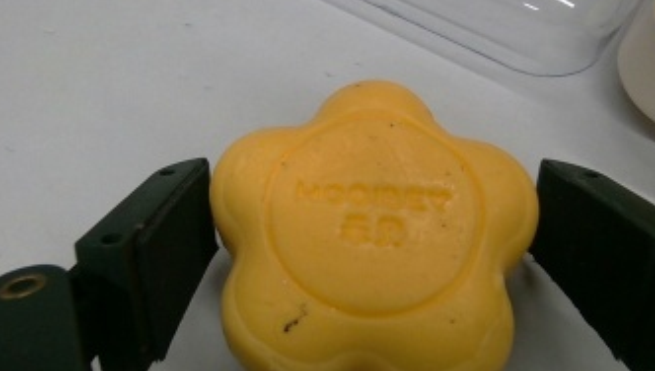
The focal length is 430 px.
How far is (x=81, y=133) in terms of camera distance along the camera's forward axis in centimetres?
12.5

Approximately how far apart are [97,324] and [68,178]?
7.1 cm

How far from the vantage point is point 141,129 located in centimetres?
12.5

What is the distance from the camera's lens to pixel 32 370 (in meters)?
0.047

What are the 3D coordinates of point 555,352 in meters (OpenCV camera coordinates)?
(0.051, 0.037, 0.095)

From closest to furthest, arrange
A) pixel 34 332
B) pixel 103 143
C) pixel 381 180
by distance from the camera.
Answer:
pixel 34 332
pixel 381 180
pixel 103 143

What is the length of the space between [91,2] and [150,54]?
0.120ft

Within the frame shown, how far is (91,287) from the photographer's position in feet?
0.204

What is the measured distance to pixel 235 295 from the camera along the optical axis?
73mm

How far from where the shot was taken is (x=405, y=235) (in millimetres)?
72

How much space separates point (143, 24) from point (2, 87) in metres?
0.047

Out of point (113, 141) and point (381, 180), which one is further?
point (113, 141)

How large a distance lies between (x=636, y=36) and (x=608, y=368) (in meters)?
0.082

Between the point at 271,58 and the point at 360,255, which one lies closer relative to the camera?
the point at 360,255

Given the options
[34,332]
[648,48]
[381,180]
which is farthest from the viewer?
[648,48]

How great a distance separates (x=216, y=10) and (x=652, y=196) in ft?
0.470

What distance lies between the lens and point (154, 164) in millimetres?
120

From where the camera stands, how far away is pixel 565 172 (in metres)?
0.081

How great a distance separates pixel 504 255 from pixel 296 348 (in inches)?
1.51

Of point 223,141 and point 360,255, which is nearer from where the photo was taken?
point 360,255

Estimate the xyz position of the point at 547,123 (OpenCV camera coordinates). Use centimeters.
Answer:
(6.3, -1.8, 12.1)

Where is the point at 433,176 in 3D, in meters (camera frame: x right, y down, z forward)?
(0.019, -0.002, 0.076)

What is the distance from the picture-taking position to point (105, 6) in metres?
0.149
